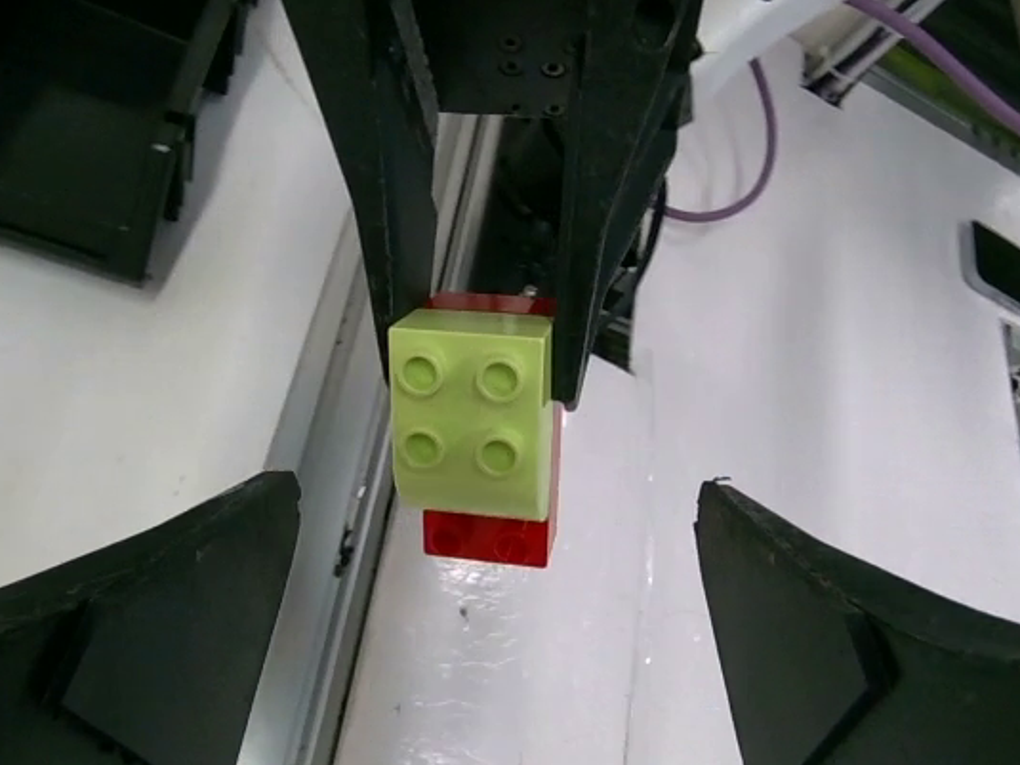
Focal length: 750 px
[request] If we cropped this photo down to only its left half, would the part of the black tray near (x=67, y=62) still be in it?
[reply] yes
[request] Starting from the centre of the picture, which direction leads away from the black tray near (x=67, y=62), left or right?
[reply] right
